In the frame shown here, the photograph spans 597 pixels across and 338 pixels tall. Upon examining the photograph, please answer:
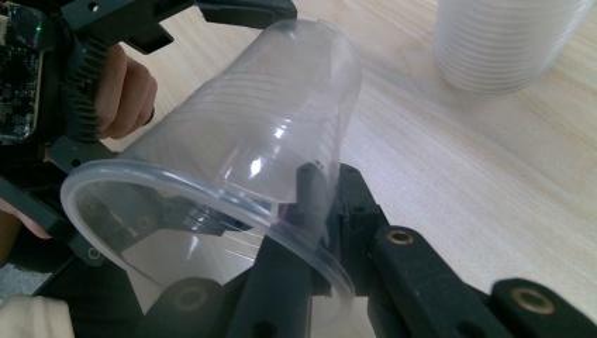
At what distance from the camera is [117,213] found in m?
0.094

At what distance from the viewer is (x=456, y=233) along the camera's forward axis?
16.4 cm

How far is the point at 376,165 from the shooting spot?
19.1 cm

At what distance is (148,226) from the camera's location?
0.103m

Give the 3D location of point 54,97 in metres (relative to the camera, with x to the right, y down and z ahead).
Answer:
(-0.090, -0.026, 0.112)

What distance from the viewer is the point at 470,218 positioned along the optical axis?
0.539ft

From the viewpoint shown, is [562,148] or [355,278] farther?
[562,148]

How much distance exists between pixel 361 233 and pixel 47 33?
0.128 m

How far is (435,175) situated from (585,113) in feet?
0.283

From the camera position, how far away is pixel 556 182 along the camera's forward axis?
0.160 meters

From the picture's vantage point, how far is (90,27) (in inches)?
4.53

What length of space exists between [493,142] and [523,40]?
0.181 ft

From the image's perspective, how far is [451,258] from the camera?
160 millimetres

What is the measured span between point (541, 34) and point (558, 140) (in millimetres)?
58

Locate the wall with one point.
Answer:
(327, 204)

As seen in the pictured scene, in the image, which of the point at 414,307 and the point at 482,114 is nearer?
the point at 414,307

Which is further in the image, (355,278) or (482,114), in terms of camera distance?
(482,114)

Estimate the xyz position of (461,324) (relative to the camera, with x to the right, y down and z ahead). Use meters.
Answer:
(0.025, 0.024, 0.047)
